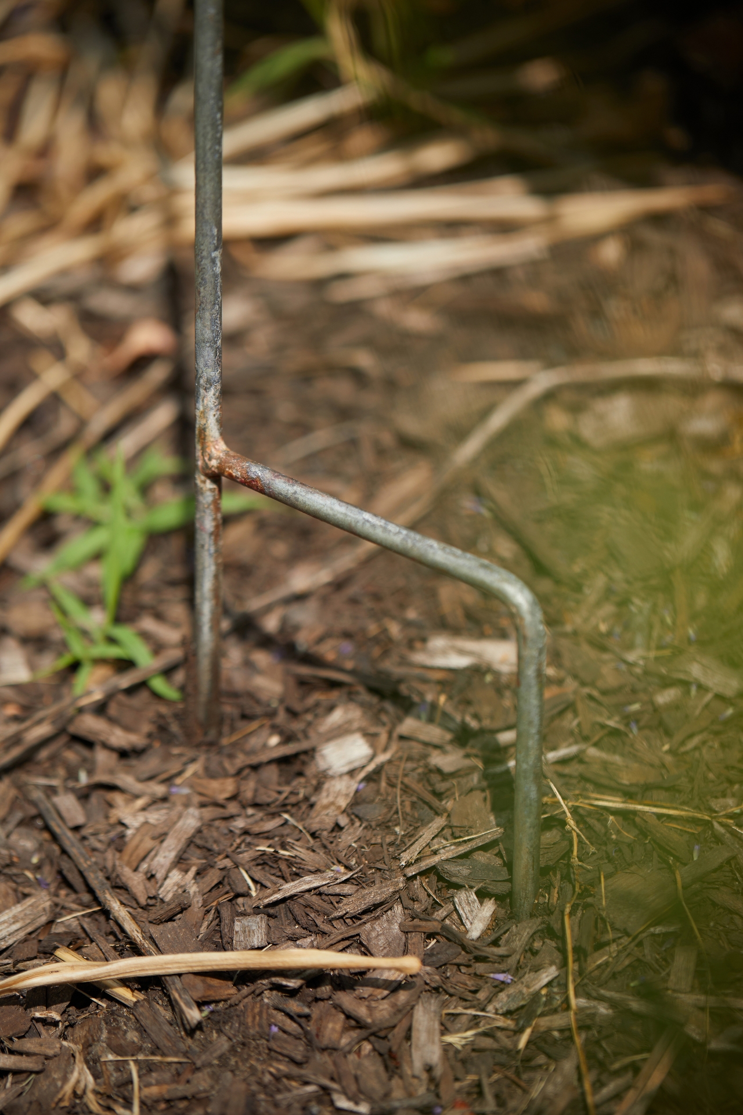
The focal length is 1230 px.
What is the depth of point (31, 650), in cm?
48.9
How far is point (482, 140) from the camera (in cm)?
67.9
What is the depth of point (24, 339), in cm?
60.6
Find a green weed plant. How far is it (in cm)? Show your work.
Pixel: (116, 556)
Opposite edges: (76, 694), (145, 453)
Size in the image = sqrt((145 - 76)^2 + (694 - 453)^2) = 251 px
Real size: about 10.5 cm
Distance = focal length * real size / size in the image = 1230 * 10.5 / 251 = 51.5 cm
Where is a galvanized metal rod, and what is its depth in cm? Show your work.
Pixel: (459, 572)
Opposite edges: (222, 442), (536, 893)
Size in the image = sqrt((536 - 222)^2 + (893 - 442)^2) = 550 px
Real size: about 16.3 cm
Distance = focal length * real size / size in the image = 1230 * 16.3 / 550 = 36.5 cm
